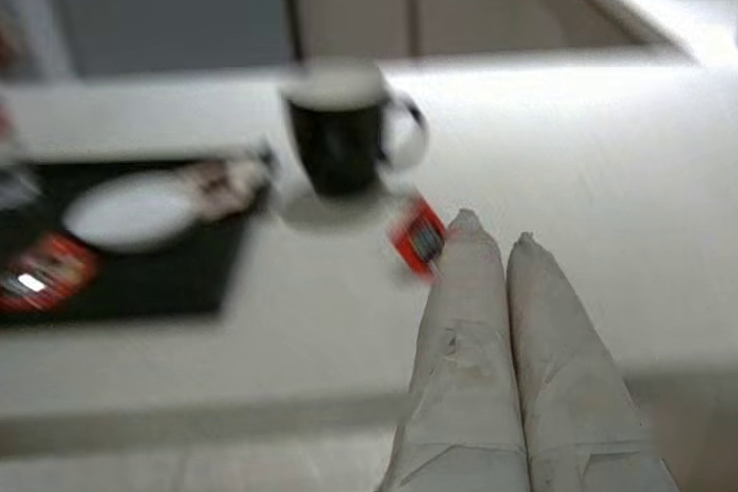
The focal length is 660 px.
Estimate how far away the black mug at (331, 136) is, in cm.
56.2
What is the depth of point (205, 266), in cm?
49.7
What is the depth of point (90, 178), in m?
0.604
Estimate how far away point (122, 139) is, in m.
0.678
